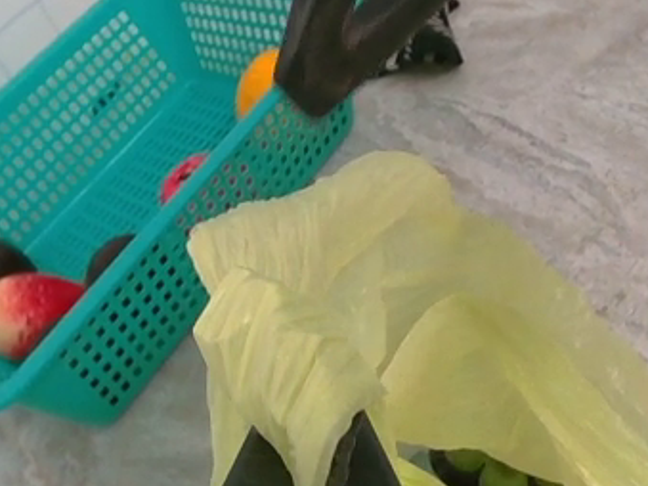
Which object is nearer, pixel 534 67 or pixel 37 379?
pixel 37 379

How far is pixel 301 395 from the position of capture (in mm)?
88

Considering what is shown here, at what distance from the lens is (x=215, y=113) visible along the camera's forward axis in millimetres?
627

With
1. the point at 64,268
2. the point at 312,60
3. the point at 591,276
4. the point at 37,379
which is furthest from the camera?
the point at 64,268

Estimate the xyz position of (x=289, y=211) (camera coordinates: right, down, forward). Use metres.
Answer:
(-0.006, -0.006, 0.140)

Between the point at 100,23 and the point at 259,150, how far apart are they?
0.787ft

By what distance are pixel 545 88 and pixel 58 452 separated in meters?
0.40

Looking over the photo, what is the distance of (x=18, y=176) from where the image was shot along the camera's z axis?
1.917 feet

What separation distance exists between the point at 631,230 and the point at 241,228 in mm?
339

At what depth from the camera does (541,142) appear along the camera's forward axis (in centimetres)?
48.3

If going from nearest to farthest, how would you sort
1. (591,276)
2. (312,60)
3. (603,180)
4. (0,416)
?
1. (312,60)
2. (591,276)
3. (603,180)
4. (0,416)

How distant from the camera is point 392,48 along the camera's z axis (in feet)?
0.44

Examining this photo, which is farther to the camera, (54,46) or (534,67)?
(54,46)

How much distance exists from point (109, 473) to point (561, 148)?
337 mm

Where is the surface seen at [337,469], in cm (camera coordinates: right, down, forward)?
(0.1, 2.1, 7.3)

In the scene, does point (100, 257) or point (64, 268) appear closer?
point (100, 257)

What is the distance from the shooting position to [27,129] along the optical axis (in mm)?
582

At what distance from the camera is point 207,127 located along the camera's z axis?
24.35 inches

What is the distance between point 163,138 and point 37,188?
0.362 ft

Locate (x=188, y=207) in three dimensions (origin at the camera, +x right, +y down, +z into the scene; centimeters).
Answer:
(-7.7, -2.1, 42.5)

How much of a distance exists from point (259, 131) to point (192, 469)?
197mm

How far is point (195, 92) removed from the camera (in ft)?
2.15

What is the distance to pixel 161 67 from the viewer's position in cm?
64.9
